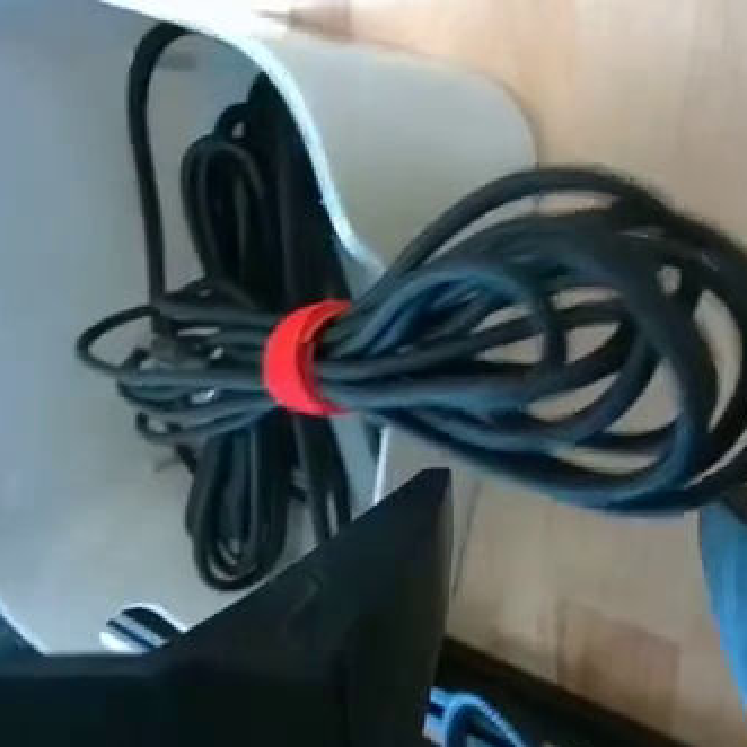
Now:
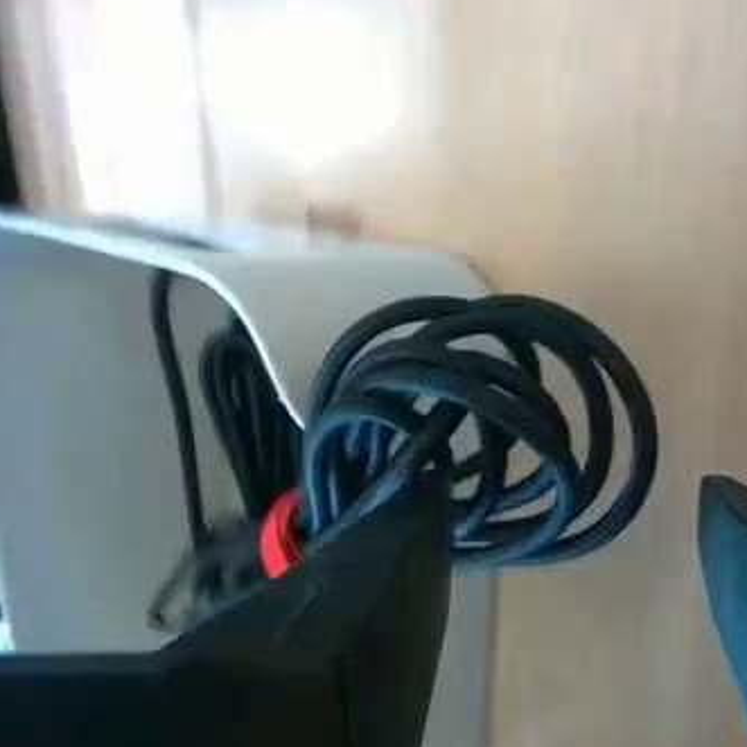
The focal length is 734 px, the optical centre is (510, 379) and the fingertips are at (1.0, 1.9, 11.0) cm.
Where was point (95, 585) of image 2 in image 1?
[58, 412]
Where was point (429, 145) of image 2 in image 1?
out of view
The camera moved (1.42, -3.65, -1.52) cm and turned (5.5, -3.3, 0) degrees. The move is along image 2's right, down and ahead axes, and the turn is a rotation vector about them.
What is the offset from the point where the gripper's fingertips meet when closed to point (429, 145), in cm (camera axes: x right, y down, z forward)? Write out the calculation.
Same point in image 1: out of view, so can't triangulate
Depth ≈ 19.7 cm
Right of the camera = (x − centre x) × depth / focal length = (429 − 510) × 19.7 / 734 = -2.2 cm
Down from the camera = (y − centre y) × depth / focal length = (145 − 379) × 19.7 / 734 = -6.3 cm
From the fingertips = (right, down, depth) − fingertips = (-2.2, -6.3, 19.7) − (1.0, 1.9, 11.0) = (-3.2, -8.2, 8.7) cm
Between the fingers? no
